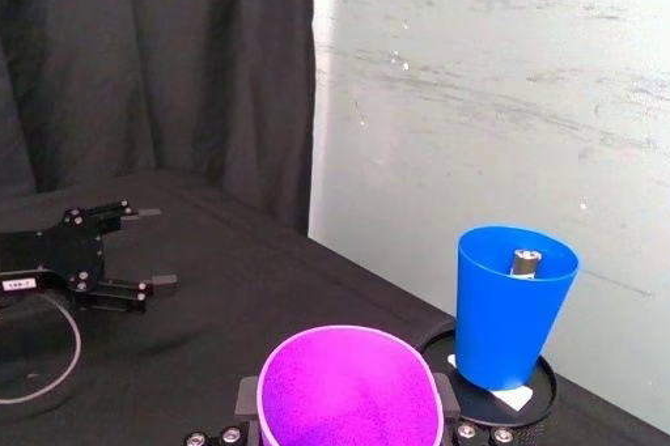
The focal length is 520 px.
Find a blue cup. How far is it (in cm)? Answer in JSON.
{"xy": [514, 321], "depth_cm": 26.8}
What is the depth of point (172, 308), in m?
0.534
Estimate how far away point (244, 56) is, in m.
0.910
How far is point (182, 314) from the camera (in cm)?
52.5
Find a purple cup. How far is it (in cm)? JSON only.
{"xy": [346, 416], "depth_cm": 16.8}
